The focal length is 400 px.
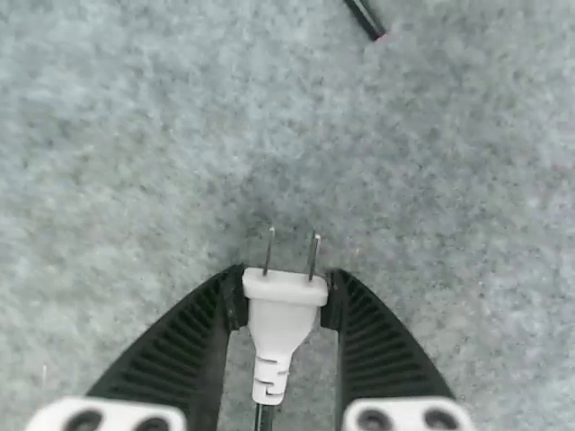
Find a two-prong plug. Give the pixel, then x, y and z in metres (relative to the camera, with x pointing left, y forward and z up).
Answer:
[280, 315], at (0.004, 0.121, -0.030)

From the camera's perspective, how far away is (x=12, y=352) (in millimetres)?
133

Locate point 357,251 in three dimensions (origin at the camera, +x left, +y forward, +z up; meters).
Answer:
(-0.021, 0.137, -0.012)

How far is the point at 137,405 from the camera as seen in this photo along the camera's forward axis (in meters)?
0.077

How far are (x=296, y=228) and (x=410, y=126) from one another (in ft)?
0.161

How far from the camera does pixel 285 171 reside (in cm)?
12.9

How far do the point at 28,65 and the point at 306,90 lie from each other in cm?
8.0

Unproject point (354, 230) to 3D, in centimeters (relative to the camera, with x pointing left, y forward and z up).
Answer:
(-2.0, 13.5, -0.5)

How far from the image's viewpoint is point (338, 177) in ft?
0.430

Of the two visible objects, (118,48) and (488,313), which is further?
(488,313)

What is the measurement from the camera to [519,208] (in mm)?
139

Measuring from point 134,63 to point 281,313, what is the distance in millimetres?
85

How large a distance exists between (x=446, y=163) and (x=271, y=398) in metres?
0.093

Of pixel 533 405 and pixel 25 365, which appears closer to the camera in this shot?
pixel 25 365

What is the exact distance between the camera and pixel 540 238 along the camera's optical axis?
0.142 meters

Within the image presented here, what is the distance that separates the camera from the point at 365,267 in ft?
0.454

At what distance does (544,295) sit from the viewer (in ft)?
0.482
